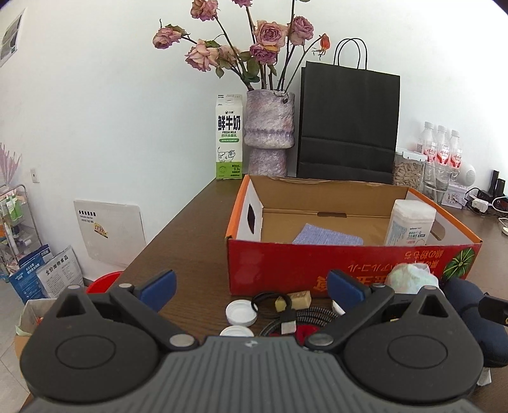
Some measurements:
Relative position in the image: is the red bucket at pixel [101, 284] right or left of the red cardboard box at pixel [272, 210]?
left
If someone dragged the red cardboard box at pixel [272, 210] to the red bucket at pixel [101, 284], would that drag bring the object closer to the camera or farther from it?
farther
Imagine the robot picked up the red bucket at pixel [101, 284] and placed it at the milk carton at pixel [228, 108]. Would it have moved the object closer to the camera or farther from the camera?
closer
